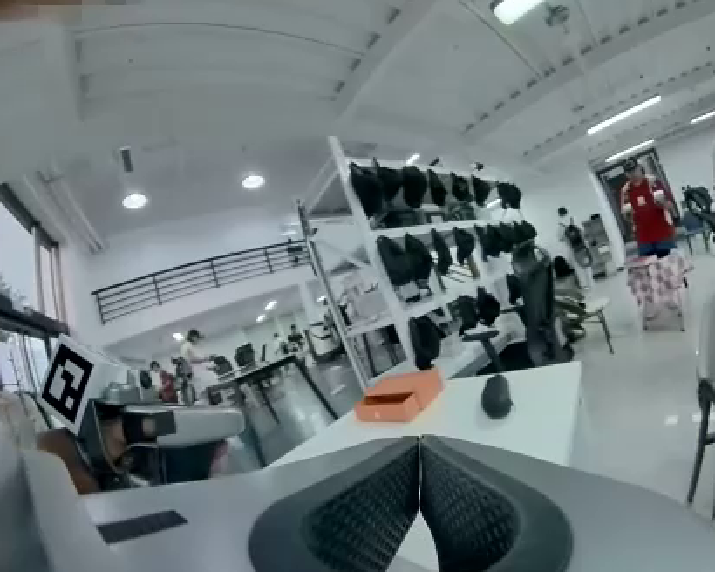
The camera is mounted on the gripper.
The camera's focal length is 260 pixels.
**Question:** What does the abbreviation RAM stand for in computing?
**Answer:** Random access memory

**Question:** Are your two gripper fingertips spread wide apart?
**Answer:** No, their tips are touching.

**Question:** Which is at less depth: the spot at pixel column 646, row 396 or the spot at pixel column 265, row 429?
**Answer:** spot at pixel column 646, row 396

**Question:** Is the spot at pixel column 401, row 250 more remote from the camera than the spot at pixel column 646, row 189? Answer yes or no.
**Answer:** No

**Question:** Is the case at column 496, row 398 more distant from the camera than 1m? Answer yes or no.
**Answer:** No

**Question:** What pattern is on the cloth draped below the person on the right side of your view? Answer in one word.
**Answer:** Checkered

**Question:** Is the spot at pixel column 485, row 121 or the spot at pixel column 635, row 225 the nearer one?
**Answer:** spot at pixel column 635, row 225

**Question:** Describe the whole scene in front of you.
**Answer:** You are in a large, bright indoor workspace with a white ceiling, a railed upper level and several people in the background. In front of you is a white table holding a couple of objects, with a tall white rack of dark items behind it.

